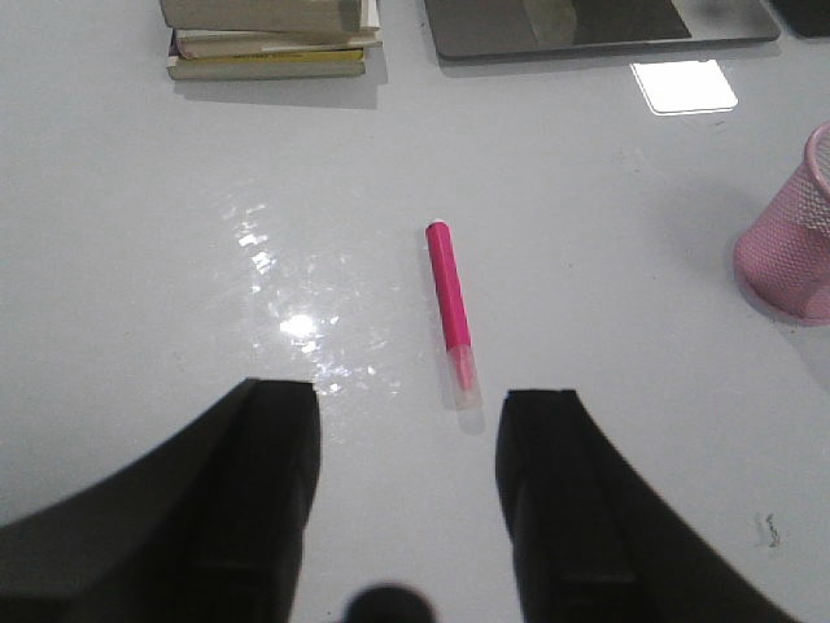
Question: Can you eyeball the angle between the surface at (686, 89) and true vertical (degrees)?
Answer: 90

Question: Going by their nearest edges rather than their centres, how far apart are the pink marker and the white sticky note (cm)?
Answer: 22.0

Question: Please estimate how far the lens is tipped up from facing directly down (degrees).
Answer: 31

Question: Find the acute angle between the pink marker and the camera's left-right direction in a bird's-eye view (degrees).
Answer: 81

